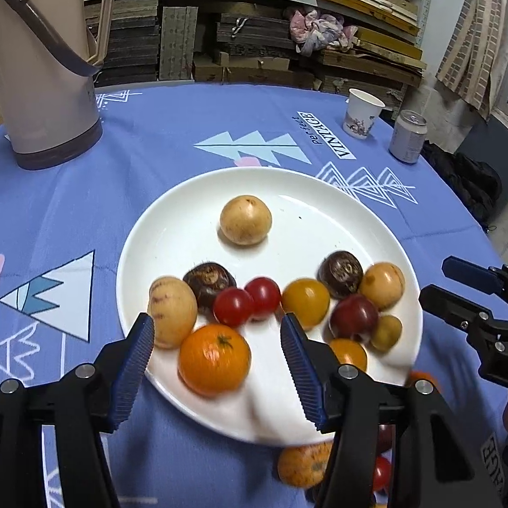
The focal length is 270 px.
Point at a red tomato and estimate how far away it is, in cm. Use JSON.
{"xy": [265, 292], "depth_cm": 19.1}
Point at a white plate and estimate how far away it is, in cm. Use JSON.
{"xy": [317, 220], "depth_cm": 27.7}
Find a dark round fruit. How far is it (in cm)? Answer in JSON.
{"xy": [341, 270], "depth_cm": 21.3}
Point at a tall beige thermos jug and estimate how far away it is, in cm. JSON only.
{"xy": [45, 55], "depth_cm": 21.8}
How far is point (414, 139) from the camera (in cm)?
36.9
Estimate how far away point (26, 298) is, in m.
0.206
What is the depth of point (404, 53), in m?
0.964
